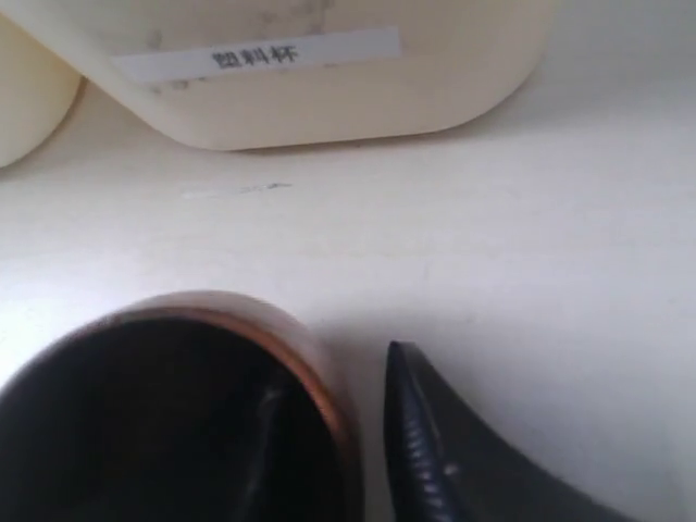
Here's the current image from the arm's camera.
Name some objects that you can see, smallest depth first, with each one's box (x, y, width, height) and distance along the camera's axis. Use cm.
1. cream plastic container: [0, 0, 556, 150]; 14.0 cm
2. cream plastic container: [0, 16, 80, 150]; 19.8 cm

